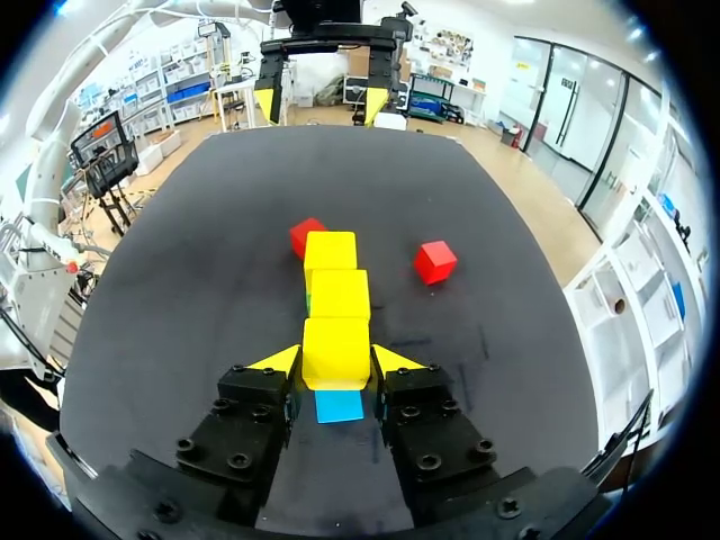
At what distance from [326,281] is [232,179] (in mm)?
325

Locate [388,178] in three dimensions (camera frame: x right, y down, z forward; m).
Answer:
(0.072, -0.137, 0.366)

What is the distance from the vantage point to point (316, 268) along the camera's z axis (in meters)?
0.132

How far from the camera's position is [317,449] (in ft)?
0.445

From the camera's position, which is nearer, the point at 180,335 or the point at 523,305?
the point at 180,335

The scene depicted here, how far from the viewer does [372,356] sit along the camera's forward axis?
0.100 meters

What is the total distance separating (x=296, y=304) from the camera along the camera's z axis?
0.216m

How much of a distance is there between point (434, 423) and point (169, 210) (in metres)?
0.413

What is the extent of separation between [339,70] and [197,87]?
2409 mm

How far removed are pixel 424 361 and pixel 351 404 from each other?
82mm

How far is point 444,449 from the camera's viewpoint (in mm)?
45

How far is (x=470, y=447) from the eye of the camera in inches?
1.70

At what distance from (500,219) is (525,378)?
25.4 cm

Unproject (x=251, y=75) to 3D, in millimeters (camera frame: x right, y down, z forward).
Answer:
(-905, -1817, 1649)

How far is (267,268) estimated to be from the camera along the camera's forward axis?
0.240 meters

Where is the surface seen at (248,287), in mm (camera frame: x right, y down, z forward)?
(-97, 25, 224)

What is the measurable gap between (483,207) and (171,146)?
3.332 metres

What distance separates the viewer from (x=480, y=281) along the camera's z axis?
243 mm

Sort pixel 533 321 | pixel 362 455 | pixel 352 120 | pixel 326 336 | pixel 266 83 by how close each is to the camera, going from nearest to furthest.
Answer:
pixel 326 336
pixel 362 455
pixel 266 83
pixel 533 321
pixel 352 120

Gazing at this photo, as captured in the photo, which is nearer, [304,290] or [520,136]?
[304,290]

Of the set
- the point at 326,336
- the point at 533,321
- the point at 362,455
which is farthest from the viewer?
the point at 533,321

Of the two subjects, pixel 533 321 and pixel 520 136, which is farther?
pixel 520 136

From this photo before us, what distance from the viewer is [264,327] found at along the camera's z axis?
19.9 cm
